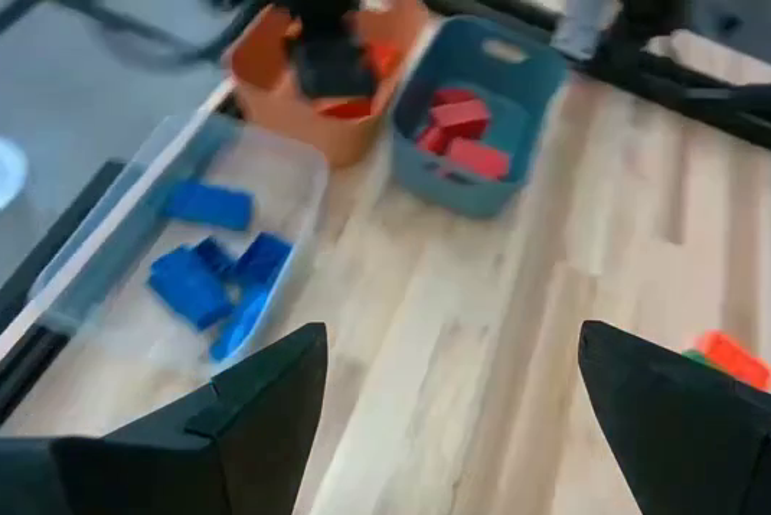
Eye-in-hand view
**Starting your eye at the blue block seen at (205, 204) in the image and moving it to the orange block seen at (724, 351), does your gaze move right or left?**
right

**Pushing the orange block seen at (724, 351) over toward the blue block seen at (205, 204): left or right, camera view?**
left

